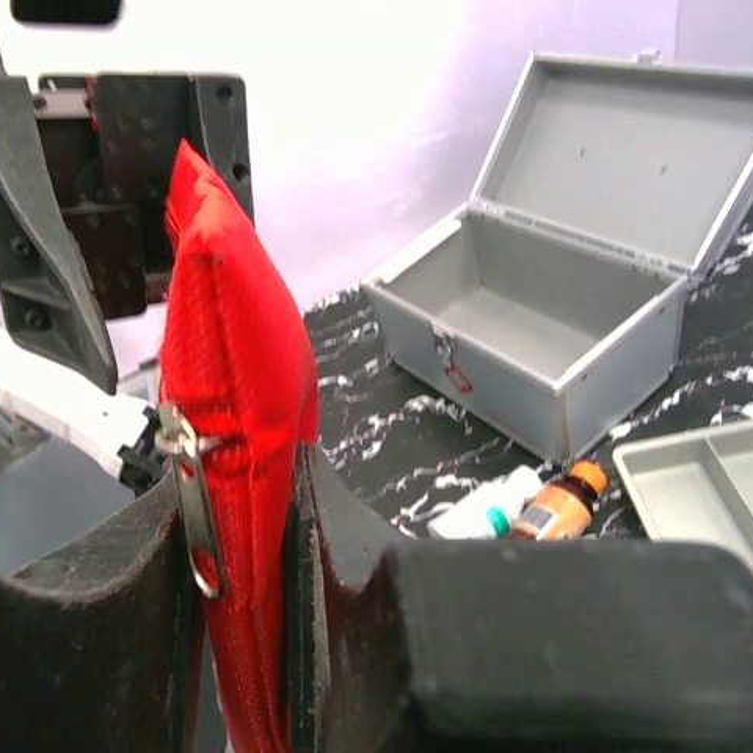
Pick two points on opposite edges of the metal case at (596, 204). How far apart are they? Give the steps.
Physical span ≈ 35.5 cm
Edges: (465, 406), (686, 67)
Apparent span = √((686 − 465)² + (406 − 67)²) = 405 px
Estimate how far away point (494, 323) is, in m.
0.71
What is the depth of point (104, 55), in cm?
63.7
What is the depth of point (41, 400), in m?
0.55
